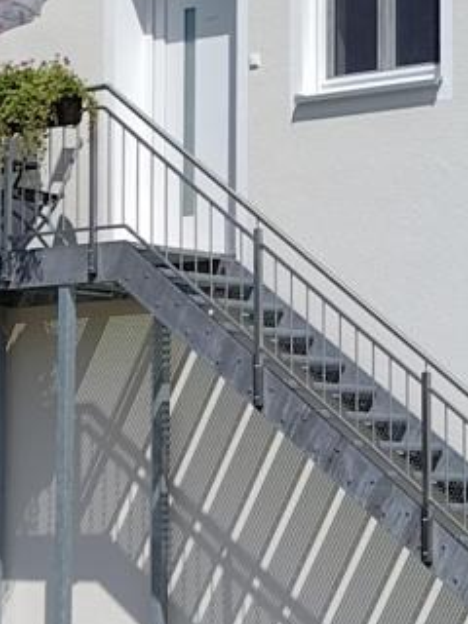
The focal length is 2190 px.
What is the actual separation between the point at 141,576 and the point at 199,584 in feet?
1.64

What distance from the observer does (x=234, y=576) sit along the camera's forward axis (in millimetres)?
14399

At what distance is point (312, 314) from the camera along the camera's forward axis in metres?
14.3

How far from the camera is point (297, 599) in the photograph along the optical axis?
14.1 meters

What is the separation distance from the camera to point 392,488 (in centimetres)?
1229

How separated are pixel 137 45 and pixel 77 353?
91.2 inches

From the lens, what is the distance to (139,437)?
592 inches

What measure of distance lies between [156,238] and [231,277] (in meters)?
1.11

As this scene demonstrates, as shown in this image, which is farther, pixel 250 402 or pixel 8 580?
pixel 8 580

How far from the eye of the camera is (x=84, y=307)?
608 inches

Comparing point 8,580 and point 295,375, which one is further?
point 8,580

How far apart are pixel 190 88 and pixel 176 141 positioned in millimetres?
791

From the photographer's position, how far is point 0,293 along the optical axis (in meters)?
14.7

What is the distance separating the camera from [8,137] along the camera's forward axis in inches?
563

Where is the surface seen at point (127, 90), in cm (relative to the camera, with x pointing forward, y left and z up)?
(1568, 76, 158)

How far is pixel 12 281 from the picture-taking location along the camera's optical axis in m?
14.3

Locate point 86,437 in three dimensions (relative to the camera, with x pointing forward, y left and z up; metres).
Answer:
(15.33, 1.03, -0.88)

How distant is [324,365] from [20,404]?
292cm

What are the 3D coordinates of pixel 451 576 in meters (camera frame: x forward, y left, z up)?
(12.01, -1.19, -1.45)

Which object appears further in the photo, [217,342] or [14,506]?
[14,506]

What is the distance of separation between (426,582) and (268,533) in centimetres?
126
